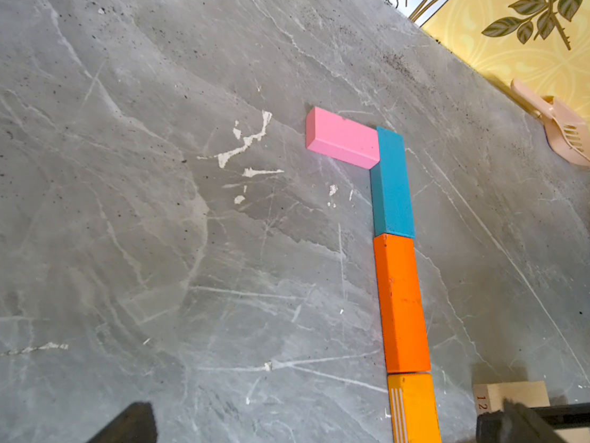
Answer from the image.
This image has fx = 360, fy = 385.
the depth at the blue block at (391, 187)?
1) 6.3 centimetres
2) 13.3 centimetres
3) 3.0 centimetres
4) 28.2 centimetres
4
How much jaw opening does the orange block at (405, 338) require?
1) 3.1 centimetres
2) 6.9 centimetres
1
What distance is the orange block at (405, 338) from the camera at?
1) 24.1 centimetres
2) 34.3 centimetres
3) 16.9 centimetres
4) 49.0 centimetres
1
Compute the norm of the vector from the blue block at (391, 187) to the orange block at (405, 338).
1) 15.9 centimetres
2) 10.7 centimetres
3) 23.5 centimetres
2
